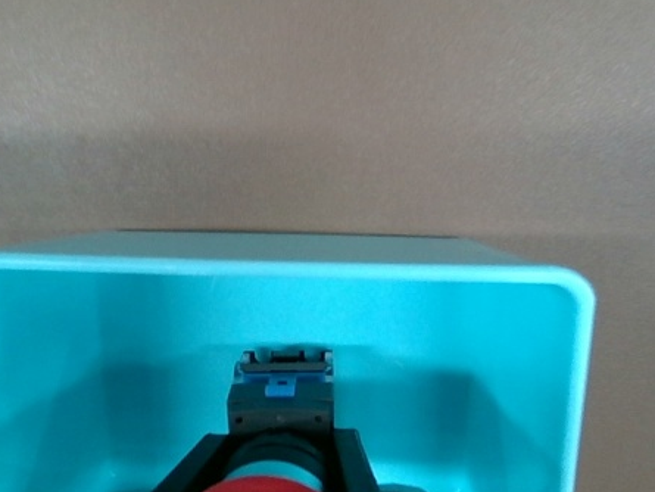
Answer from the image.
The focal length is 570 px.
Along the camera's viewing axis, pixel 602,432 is 195 mm out.
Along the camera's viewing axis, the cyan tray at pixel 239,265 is 120 mm out.
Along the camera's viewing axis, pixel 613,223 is 182 mm out.
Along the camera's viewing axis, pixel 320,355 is 192 mm out.
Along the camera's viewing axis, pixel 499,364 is 163 mm out.
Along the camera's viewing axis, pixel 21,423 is 155 mm out.
